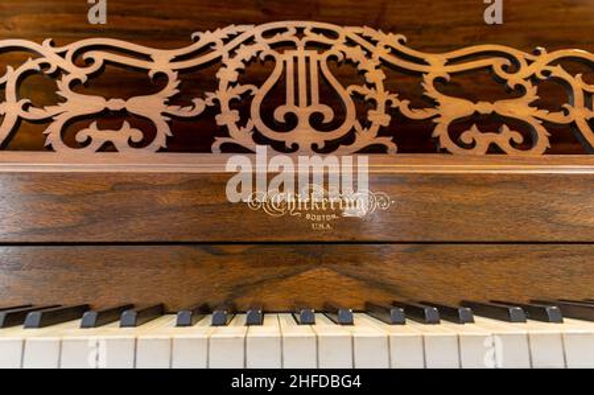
| the surface at (165, 161) behind the black piano key at (537, 311) (depth) | 11 cm |
| dist the surface at (140, 106) to the black piano key at (537, 311) | 38 cm |
| the surface at (140, 106) camera depth | 63 cm |
| measured depth of the surface at (539, 205) | 60 cm |
| the surface at (547, 64) depth (from camera) | 67 cm |
